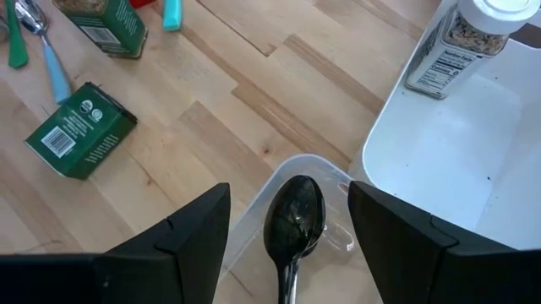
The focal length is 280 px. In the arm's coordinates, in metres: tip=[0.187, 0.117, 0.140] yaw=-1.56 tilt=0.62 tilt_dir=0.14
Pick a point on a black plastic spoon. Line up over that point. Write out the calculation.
Black plastic spoon: at (294, 217)
Going straight down, the gripper lands at: (295, 208)
Gap right in the image ~ 0.000 m
Gap up in the image ~ -0.006 m
Image right, in the arm's axes = (cos(yaw), sin(yaw)) = (cos(-1.56), sin(-1.56)) = (0.011, -1.000)
Image up, in the arm's axes = (-sin(yaw), cos(yaw)) = (1.000, 0.011)
Move = gap right * image right + gap up * image up = 0.000 * (0.011, -1.000) + (-0.006) * (1.000, 0.011) = (-0.006, 0.000) m
Goal = tip + move = (0.187, 0.117) + (-0.006, 0.000) = (0.181, 0.117) m
Distance to move = sqrt((-0.006)**2 + 0.000**2) = 0.006 m
Lined up already (within 0.02 m)? 0.006 < 0.02, so yes
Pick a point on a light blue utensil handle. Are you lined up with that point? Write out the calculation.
Light blue utensil handle: at (56, 72)
Going straight down, the gripper lands at: (295, 208)
Gap right in the image ~ -0.260 m
Gap up in the image ~ 0.148 m
Image right, in the arm's axes = (cos(yaw), sin(yaw)) = (cos(-1.56), sin(-1.56)) = (0.011, -1.000)
Image up, in the arm's axes = (-sin(yaw), cos(yaw)) = (1.000, 0.011)
Move = gap right * image right + gap up * image up = -0.260 * (0.011, -1.000) + 0.148 * (1.000, 0.011) = (0.145, 0.262) m
Goal = tip + move = (0.187, 0.117) + (0.145, 0.262) = (0.332, 0.379) m
Distance to move = sqrt(0.145**2 + 0.262**2) = 0.299 m
Lined up (within 0.02 m)? 0.299 >= 0.02, so no
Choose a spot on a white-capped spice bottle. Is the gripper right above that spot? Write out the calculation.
White-capped spice bottle: at (461, 38)
Going straight down, the gripper lands at: (295, 208)
Gap right in the image ~ 0.124 m
Gap up in the image ~ 0.123 m
Image right, in the arm's axes = (cos(yaw), sin(yaw)) = (cos(-1.56), sin(-1.56)) = (0.011, -1.000)
Image up, in the arm's axes = (-sin(yaw), cos(yaw)) = (1.000, 0.011)
Move = gap right * image right + gap up * image up = 0.124 * (0.011, -1.000) + 0.123 * (1.000, 0.011) = (0.124, -0.123) m
Goal = tip + move = (0.187, 0.117) + (0.124, -0.123) = (0.311, -0.006) m
Distance to move = sqrt(0.124**2 + (-0.123)**2) = 0.175 m
Lined up (within 0.02 m)? 0.175 >= 0.02, so no
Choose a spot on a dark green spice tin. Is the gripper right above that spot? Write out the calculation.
Dark green spice tin: at (80, 131)
Going straight down, the gripper lands at: (295, 208)
Gap right in the image ~ -0.199 m
Gap up in the image ~ 0.071 m
Image right, in the arm's axes = (cos(yaw), sin(yaw)) = (cos(-1.56), sin(-1.56)) = (0.011, -1.000)
Image up, in the arm's axes = (-sin(yaw), cos(yaw)) = (1.000, 0.011)
Move = gap right * image right + gap up * image up = -0.199 * (0.011, -1.000) + 0.071 * (1.000, 0.011) = (0.069, 0.200) m
Goal = tip + move = (0.187, 0.117) + (0.069, 0.200) = (0.256, 0.317) m
Distance to move = sqrt(0.069**2 + 0.200**2) = 0.212 m
Lined up (within 0.02 m)? 0.212 >= 0.02, so no
